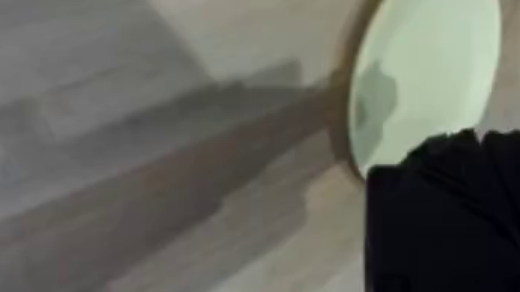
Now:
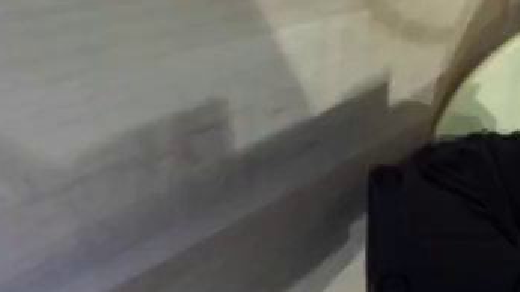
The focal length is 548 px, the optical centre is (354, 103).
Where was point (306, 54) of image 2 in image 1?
[183, 23]
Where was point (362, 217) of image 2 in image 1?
[287, 174]
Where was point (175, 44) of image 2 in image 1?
[47, 12]
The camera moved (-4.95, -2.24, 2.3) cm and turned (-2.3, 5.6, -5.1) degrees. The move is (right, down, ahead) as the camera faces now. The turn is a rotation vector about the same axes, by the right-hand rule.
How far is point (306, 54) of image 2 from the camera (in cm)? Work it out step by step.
Match in image 1: (183, 23)
Lens distortion: small
Without the rotation = (183, 23) rotated by (2.3, -5.6, 5.1) degrees = (130, -21)
Parallax in x = 130 - 306 = -176 px
Pixels from centre = 130 - 354 = -224 px
Depth = (focal length · move right - pixels from centre · move ahead) / parallax = (548 · (-4.95) - (-224) · 2.3) / (-176) = (-2712.6 - (-515.2)) / (-176) = -2197.4 / (-176) = 12.5 cm
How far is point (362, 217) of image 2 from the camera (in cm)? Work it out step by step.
Match in image 1: (287, 174)
Lens distortion: small
Without the rotation = (287, 174) rotated by (2.3, -5.6, 5.1) degrees = (227, 144)
Parallax in x = 227 - 362 = -135 px
Pixels from centre = 227 - 354 = -127 px
Depth = (focal length · move right - pixels from centre · move ahead) / parallax = (548 · (-4.95) - (-127) · 2.3) / (-135) = (-2712.6 - (-292.1)) / (-135) = -2420.5 / (-135) = 17.9 cm
